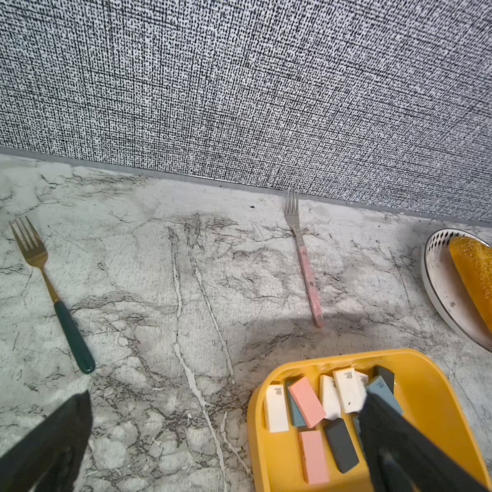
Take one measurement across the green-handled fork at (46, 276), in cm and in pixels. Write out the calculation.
Actual span ≈ 20.4 cm
Edges: (17, 217), (93, 371)
Span in the image = √((93 - 17)² + (371 - 217)²) = 172 px
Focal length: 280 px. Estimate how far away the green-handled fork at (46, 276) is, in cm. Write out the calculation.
Depth = focal length · actual span / span in the image = 280 · 20.4 / 172 = 33.2 cm
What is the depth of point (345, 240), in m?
0.45
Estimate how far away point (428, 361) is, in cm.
31.6
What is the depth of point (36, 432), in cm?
7.6
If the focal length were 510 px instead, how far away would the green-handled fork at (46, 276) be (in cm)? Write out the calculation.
Depth = focal length · actual span / span in the image = 510 · 20.4 / 172 = 60.5 cm
